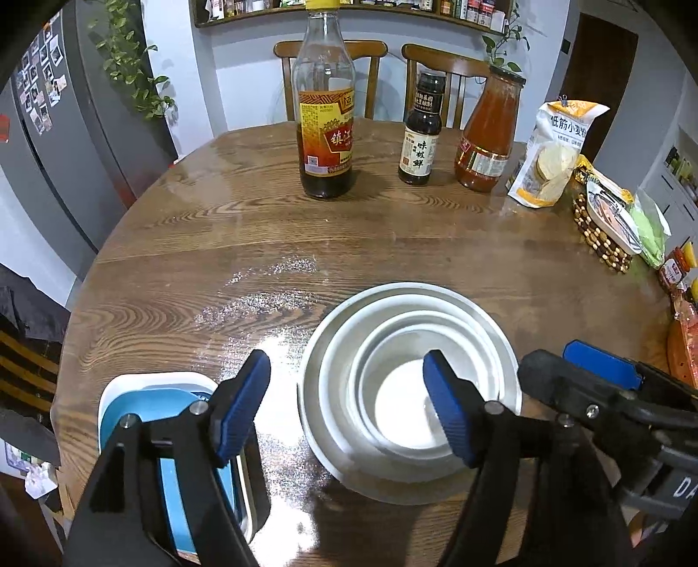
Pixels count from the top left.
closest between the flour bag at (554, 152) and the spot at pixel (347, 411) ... the spot at pixel (347, 411)
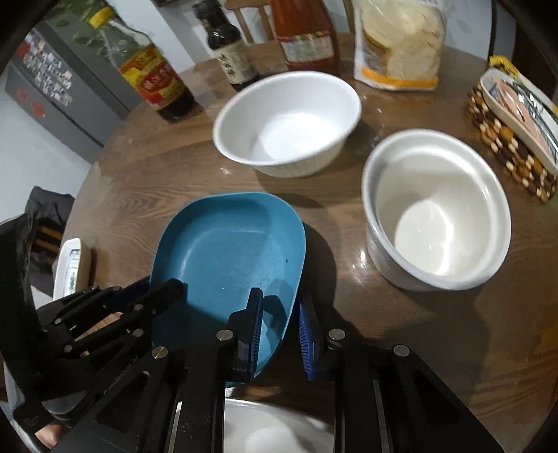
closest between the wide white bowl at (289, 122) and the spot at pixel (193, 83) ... the wide white bowl at (289, 122)
